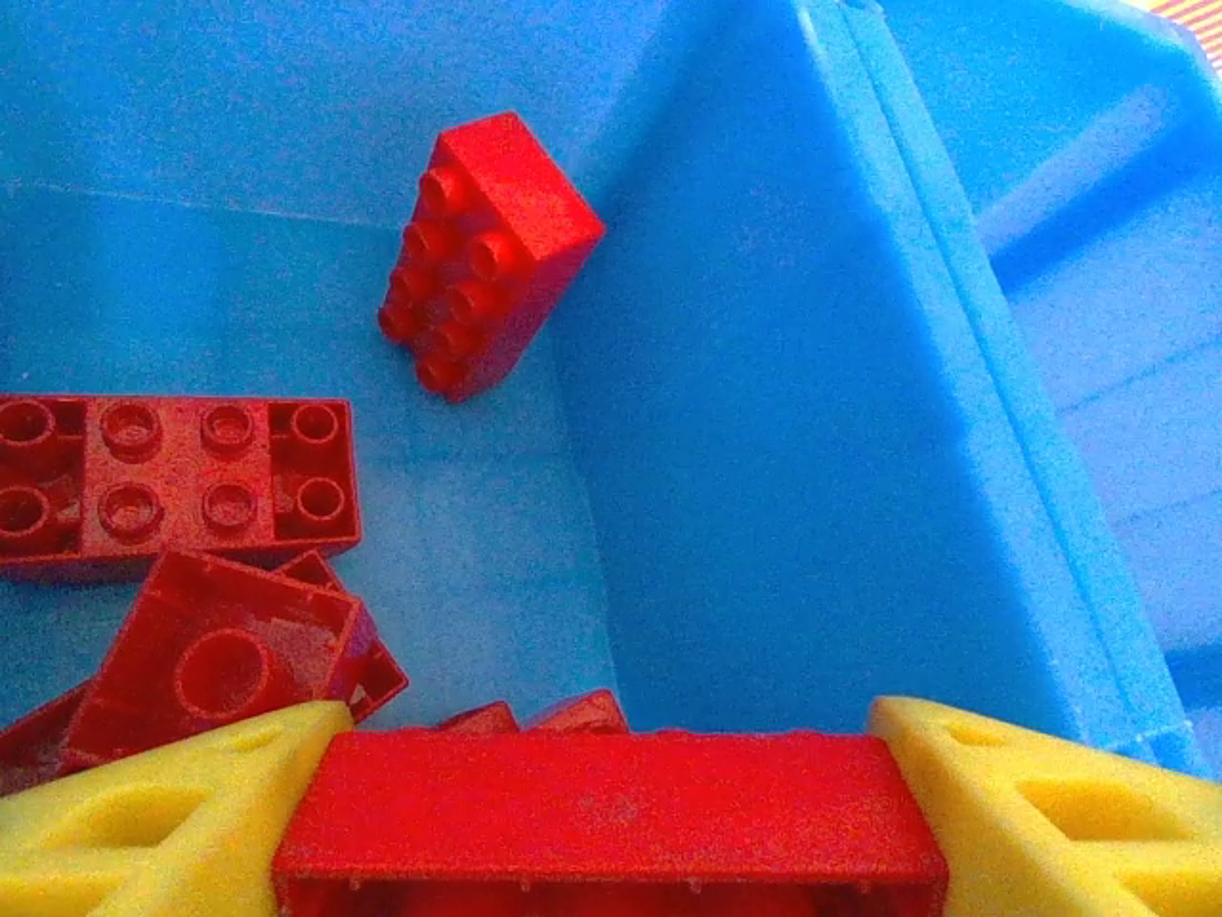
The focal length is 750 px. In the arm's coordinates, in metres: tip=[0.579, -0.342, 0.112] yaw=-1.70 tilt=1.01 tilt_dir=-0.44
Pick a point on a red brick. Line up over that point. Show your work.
Red brick: at (611, 841)
Where the gripper would land: (606, 744)
Offset right in the image ≈ -0.009 m
Offset up in the image ≈ -0.011 m
Image right, in the arm's axes = (cos(yaw), sin(yaw)) = (cos(-1.70), sin(-1.70)) = (-0.129, -0.992)
Image up, in the arm's axes = (-sin(yaw), cos(yaw)) = (0.992, -0.129)
Move = offset right × image right + offset up × image up = -0.009 × (-0.129, -0.992) + (-0.011) × (0.992, -0.129) = (-0.010, 0.010) m
Goal = tip + move = (0.579, -0.342) + (-0.010, 0.010) = (0.569, -0.332) m
Distance to move = √((-0.010)² + 0.010²) = 0.014 m
Already lined up (within 0.02 m)? 0.014 < 0.02, so yes
